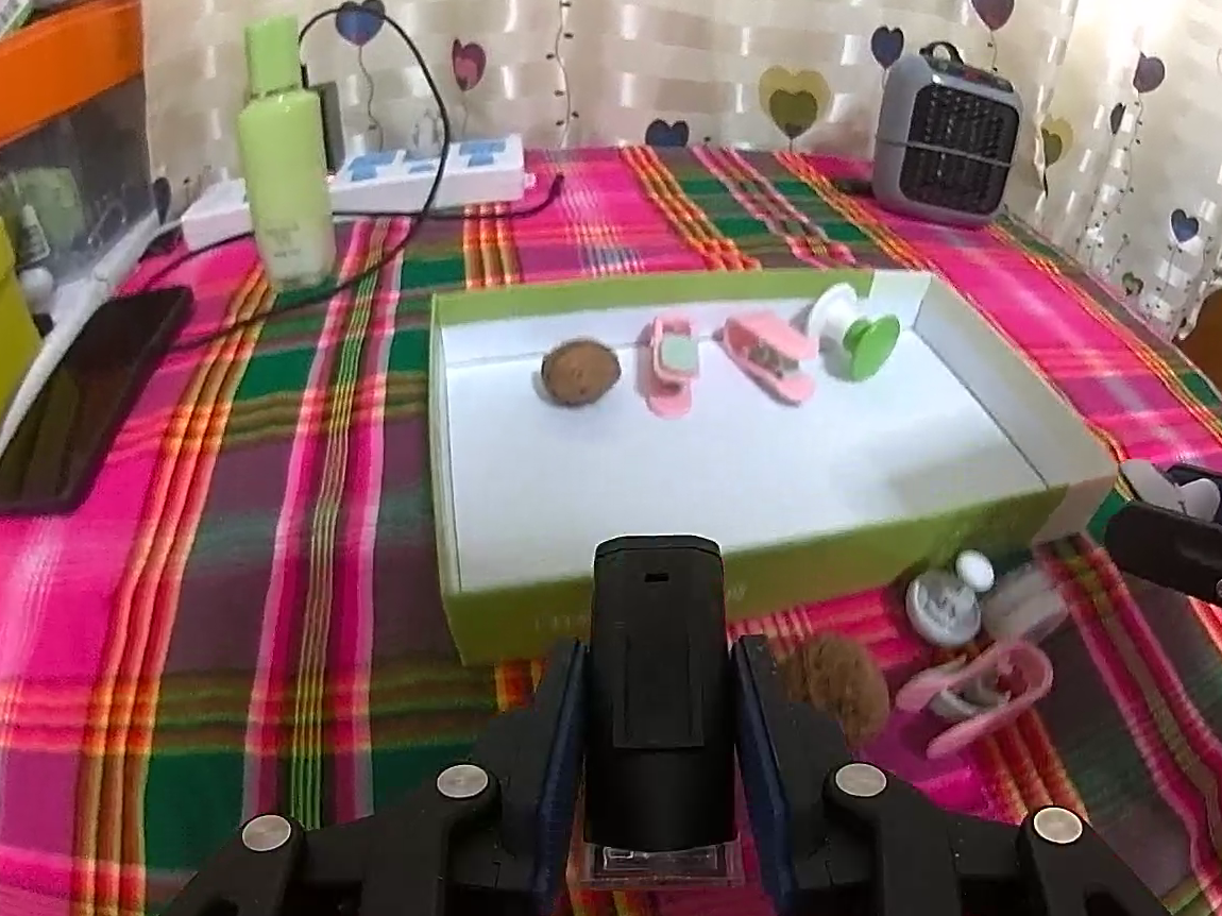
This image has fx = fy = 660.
Which way must the pink clip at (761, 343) move to reach the green box at (1050, 459), left or right? Answer: right
Across the image, toward the brown ball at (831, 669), which way does the green box at (1050, 459) need to go? Left or right? Answer: left
Does the pink clip measure less than 1.5 centimeters in width? Answer: no
Is the brown ball down or up from the green box at (1050, 459), going by the image? Answer: down
Which way does the pink clip need to move relative to the camera to reach the brown ball, farther or closer? Answer: closer
Using the pink clip as the anchor, which vertical direction in the image is the brown ball? Answer up or down. Answer: down
